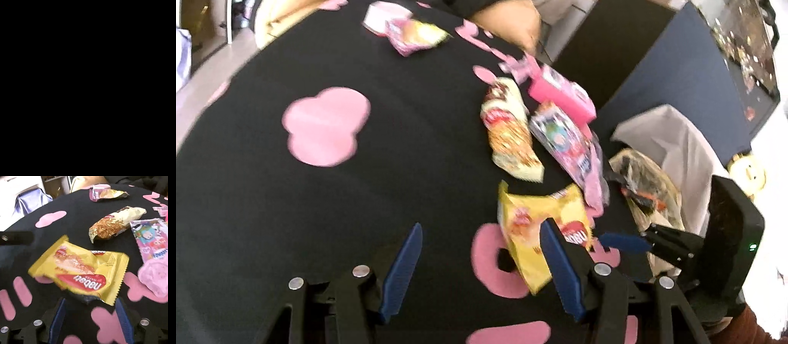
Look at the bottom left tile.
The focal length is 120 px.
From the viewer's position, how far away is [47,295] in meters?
0.148

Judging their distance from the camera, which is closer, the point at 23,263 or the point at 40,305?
the point at 40,305

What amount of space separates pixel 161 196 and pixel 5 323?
0.595 m

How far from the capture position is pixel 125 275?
0.498ft

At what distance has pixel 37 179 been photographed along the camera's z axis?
4.342 feet

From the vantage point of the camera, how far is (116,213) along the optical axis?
0.218 m

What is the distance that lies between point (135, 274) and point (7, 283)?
0.680 ft

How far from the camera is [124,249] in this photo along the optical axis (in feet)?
0.604

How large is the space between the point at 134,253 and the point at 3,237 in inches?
7.32

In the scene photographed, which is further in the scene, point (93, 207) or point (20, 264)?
point (93, 207)

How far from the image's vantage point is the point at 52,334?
0.066 metres

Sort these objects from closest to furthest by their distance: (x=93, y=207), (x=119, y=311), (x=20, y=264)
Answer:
(x=119, y=311), (x=20, y=264), (x=93, y=207)

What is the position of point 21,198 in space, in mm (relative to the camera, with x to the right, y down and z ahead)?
(-895, -900, 1367)

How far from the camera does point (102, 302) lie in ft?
0.433

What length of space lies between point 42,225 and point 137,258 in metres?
0.231

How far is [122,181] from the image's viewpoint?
0.495 m

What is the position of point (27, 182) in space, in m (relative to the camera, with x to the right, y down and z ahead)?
(-0.833, -1.141, 1.294)

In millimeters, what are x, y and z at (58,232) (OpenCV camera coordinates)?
(-55, -57, 241)

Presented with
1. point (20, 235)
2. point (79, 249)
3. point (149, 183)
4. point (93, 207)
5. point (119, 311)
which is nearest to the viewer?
point (119, 311)

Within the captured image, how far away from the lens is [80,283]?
14.1cm

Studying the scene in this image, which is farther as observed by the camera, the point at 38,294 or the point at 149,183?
the point at 149,183

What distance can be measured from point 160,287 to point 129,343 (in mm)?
91

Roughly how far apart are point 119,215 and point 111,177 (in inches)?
19.45
